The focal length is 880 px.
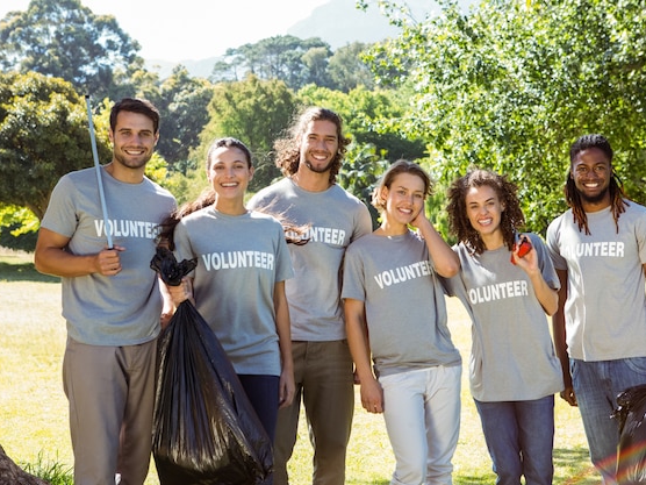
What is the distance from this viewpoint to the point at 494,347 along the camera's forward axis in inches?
165

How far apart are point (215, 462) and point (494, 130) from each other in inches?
351

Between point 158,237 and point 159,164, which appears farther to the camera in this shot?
point 159,164

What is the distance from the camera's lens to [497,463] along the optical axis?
413 cm

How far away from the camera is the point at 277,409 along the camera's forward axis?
13.1 ft

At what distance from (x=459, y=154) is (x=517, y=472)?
8.45 m

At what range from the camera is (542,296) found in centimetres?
414

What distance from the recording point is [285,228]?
4.41m

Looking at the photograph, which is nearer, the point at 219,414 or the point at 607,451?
the point at 219,414

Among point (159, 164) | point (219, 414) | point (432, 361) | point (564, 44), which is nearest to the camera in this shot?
point (219, 414)

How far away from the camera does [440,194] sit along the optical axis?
29.6 m

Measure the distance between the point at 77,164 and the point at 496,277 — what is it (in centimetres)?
2556

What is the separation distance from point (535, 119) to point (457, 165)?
1.32 metres

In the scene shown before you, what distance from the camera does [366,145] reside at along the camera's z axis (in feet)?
46.4

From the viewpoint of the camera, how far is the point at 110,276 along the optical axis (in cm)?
395

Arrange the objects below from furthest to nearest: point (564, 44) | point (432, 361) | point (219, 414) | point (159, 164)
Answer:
point (159, 164) > point (564, 44) > point (432, 361) > point (219, 414)

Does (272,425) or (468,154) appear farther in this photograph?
(468,154)

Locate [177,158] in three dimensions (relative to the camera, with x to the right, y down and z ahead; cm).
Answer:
(-1017, -584, 6154)

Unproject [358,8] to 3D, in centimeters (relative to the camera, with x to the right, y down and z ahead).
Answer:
(52, -346, 1302)

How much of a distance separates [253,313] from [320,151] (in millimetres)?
1002

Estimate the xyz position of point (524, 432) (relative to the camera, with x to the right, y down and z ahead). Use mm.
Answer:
(947, 890, 4118)

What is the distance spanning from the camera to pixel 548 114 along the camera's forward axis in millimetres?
11338

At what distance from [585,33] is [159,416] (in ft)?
30.3
